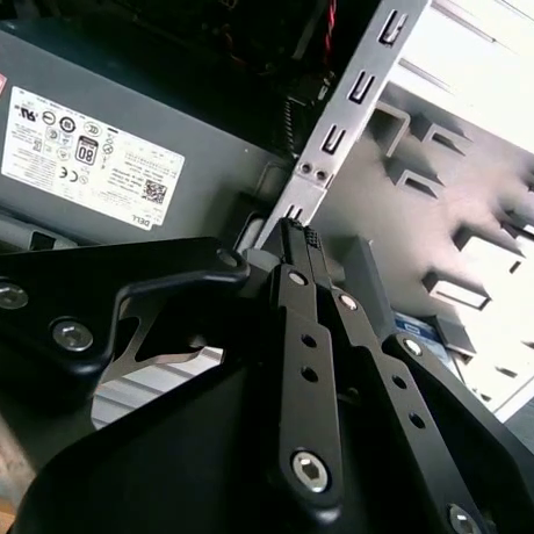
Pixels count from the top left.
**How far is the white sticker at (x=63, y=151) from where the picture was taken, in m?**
It's 0.206m away.

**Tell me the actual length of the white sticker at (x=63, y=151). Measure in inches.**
About 3.0in, I think.

